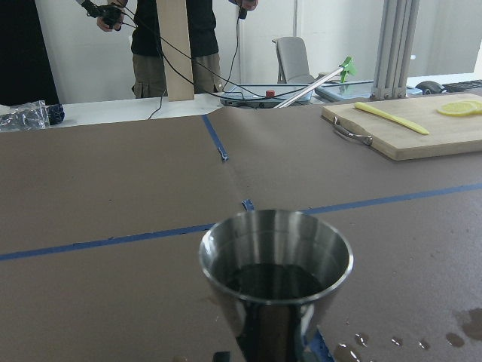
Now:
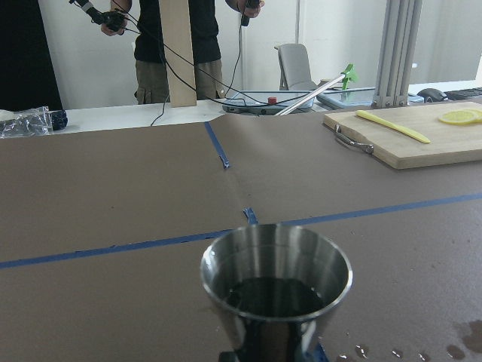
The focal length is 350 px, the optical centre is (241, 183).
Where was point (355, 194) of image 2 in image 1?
[353, 186]
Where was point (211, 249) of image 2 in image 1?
[210, 234]
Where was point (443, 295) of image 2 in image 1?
[443, 284]
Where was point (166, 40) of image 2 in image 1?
[163, 33]
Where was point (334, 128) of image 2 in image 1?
[332, 120]
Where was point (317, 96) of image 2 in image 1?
[315, 90]
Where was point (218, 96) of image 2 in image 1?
[215, 90]
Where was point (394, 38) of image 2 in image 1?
[392, 30]
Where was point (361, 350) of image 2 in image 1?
[360, 338]
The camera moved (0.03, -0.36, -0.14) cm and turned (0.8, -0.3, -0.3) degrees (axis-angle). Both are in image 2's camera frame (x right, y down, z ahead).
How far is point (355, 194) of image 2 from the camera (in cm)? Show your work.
Same point in image 1: (353, 186)
Lens distortion: small
Corrected for the turn = (353, 186) rotated by (-0.8, 0.3, 0.3) degrees = (355, 191)
Parallax in y = 191 - 194 = -3 px, too small to triangulate
Estimated depth ~ 40.3 cm
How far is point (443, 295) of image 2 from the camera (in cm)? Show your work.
Same point in image 1: (443, 284)
Lens distortion: small
Corrected for the turn = (443, 284) rotated by (-0.8, 0.3, 0.3) degrees = (446, 291)
Parallax in y = 291 - 295 = -4 px, too small to triangulate
Estimated depth ~ 25.7 cm
